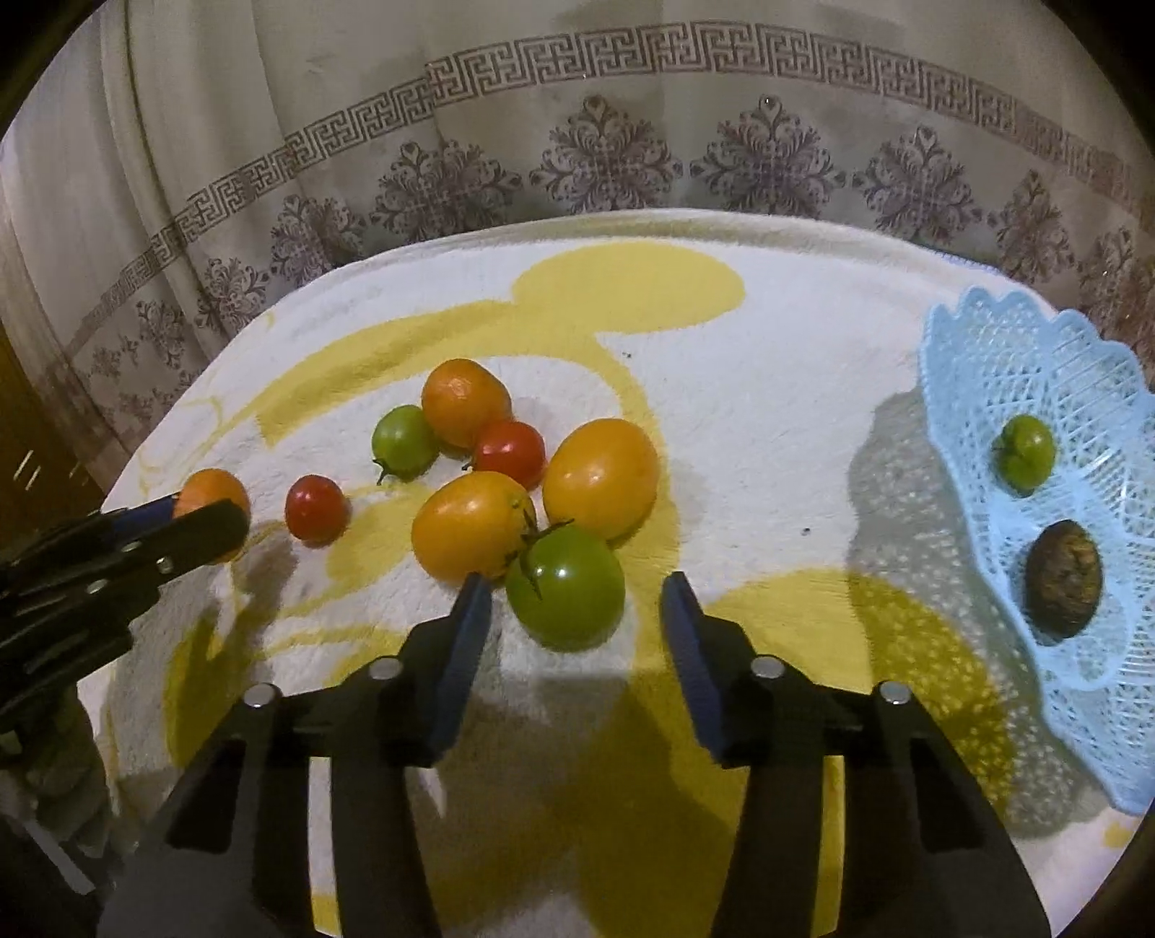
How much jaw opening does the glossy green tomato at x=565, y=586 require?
3.4cm

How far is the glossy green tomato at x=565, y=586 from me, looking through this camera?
11.1cm

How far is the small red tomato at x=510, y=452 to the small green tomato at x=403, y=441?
5.0cm

